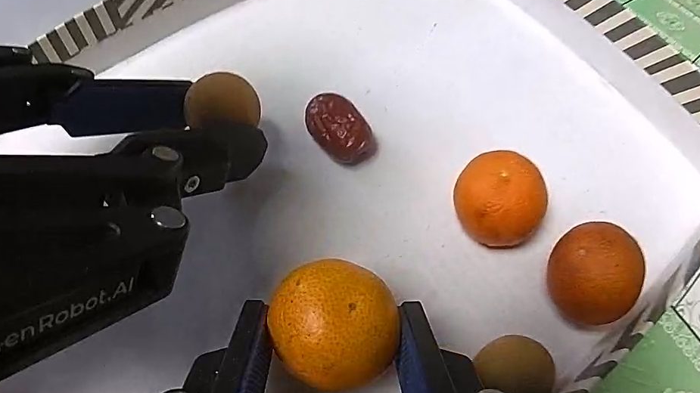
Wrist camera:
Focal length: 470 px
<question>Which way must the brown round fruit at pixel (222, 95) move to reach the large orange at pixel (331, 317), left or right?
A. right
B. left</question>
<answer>A</answer>
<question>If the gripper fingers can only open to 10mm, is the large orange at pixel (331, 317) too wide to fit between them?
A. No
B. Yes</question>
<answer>B</answer>
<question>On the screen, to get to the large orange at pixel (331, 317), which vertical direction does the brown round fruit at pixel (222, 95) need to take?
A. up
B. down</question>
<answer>B</answer>
